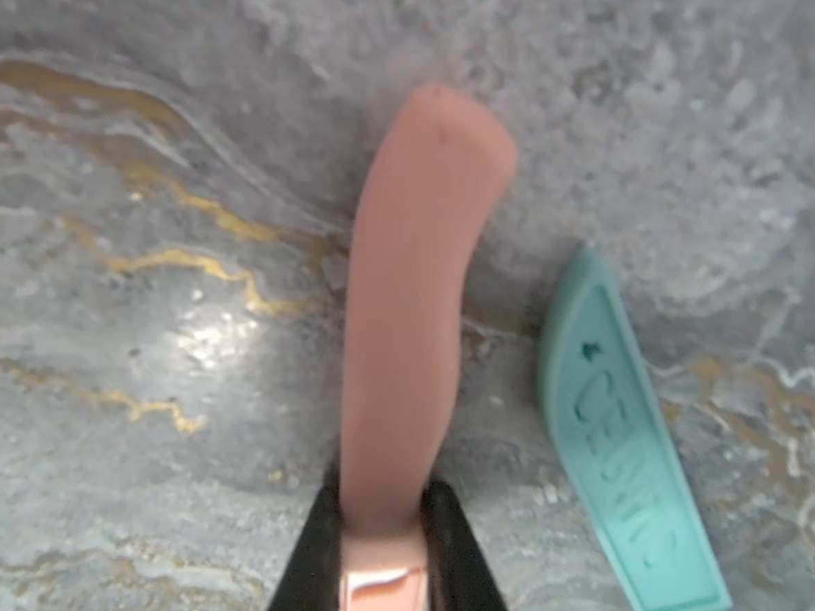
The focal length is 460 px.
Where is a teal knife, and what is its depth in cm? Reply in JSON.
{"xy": [629, 491], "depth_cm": 8.8}
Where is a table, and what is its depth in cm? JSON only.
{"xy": [34, 290], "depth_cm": 7.5}
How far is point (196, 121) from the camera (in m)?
0.065
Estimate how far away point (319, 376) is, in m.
0.082
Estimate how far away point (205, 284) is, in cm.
7.5
